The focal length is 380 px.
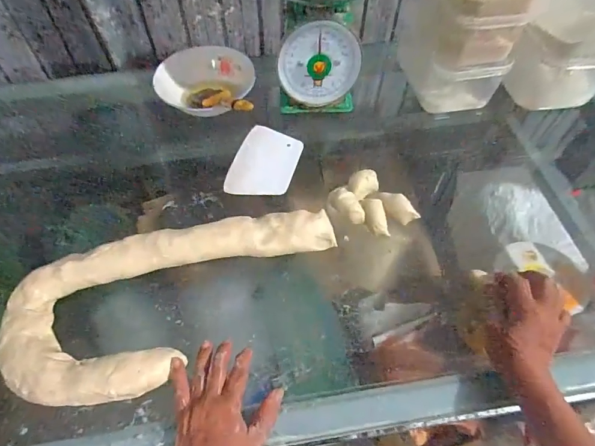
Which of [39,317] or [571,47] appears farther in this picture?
[571,47]

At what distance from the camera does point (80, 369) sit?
0.39m

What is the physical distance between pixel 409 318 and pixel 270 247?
2.073 feet

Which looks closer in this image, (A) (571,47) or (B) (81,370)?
(B) (81,370)

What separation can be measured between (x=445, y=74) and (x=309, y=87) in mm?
222

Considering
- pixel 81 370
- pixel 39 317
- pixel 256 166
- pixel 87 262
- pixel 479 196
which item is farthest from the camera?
pixel 479 196

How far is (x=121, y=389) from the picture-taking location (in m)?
0.39

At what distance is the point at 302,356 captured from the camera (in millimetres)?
1032

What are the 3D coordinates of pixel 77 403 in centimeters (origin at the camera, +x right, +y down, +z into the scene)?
(-23.9, 19.6, 38.7)

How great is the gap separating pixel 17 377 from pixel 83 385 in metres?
0.07

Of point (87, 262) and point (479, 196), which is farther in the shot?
point (479, 196)

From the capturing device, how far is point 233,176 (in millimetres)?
595

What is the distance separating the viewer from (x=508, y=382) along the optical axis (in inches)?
16.04

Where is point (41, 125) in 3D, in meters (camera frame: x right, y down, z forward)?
(-0.448, -0.169, 0.651)

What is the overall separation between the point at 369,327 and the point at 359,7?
2.668ft

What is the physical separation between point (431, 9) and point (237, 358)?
61.6 centimetres

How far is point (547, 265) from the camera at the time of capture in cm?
83.0

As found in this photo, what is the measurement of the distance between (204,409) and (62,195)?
0.54 meters

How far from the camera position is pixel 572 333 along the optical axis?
2.423 ft

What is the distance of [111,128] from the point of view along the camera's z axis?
0.83 m

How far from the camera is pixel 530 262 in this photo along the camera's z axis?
2.774ft

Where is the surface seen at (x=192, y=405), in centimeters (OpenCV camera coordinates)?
(-11.0, 19.2, 37.9)

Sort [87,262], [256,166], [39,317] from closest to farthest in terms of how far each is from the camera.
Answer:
1. [39,317]
2. [87,262]
3. [256,166]
